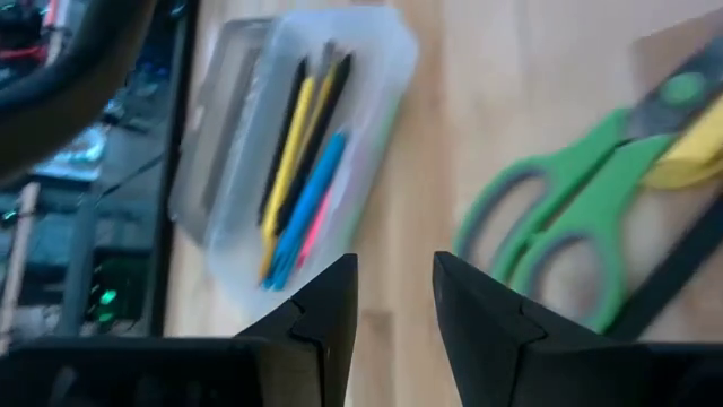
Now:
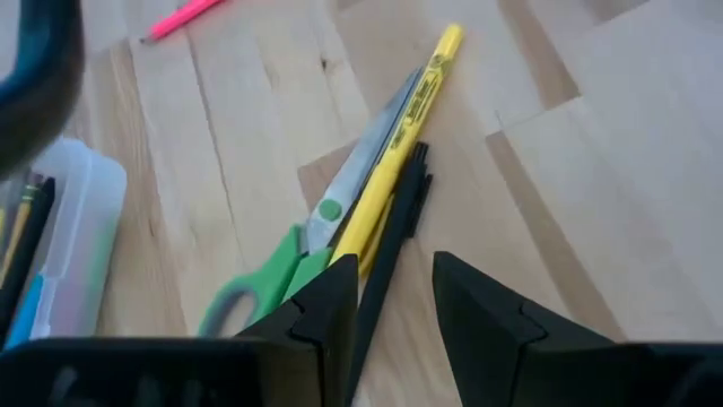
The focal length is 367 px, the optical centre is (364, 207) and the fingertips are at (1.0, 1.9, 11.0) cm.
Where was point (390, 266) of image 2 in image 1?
out of view
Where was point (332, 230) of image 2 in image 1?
[684, 111]
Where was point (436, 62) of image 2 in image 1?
out of view
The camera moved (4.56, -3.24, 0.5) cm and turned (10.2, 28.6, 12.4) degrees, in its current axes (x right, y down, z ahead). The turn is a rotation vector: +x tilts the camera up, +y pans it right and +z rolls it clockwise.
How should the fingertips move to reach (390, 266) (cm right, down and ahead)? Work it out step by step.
Same point in image 1: out of view, so can't triangulate
Estimated depth ≈ 16.1 cm
Right of the camera = (x - centre x) * depth / focal length = (390 - 364) * 16.1 / 367 = 1.1 cm
Down from the camera = (y - centre y) * depth / focal length = (266 - 207) * 16.1 / 367 = 2.6 cm
Offset = (right, down, depth) - fingertips = (1.1, 2.6, 16.1) - (1.0, 1.9, 11.0) = (0.1, 0.7, 5.1) cm
Would closing now pinch that exact spot? no
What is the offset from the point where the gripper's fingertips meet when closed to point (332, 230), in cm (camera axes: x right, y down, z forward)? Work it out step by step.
Same point in image 1: (684, 111)
Lens distortion: small
With the camera's turn undone = (684, 111) rotated by (-10.2, -28.6, -12.4) degrees = (427, 159)
Parallax in x = 427 - 332 = 95 px
Pixels from centre = 427 - 364 = 63 px
Depth = (focal length * move right - pixels from centre * move ahead) / parallax = (367 * 4.56 - 63 * 0.5) / 95 = (1673.52 - 31.5) / 95 = 1642.02 / 95 = 17.3 cm
Right of the camera = (x - centre x) * depth / focal length = (332 - 364) * 17.3 / 367 = -1.5 cm
Down from the camera = (y - centre y) * depth / focal length = (230 - 207) * 17.3 / 367 = 1.1 cm
Offset = (right, down, depth) - fingertips = (-1.5, 1.1, 17.3) - (1.0, 1.9, 11.0) = (-2.5, -0.8, 6.3) cm
Would closing now pinch that exact spot? no
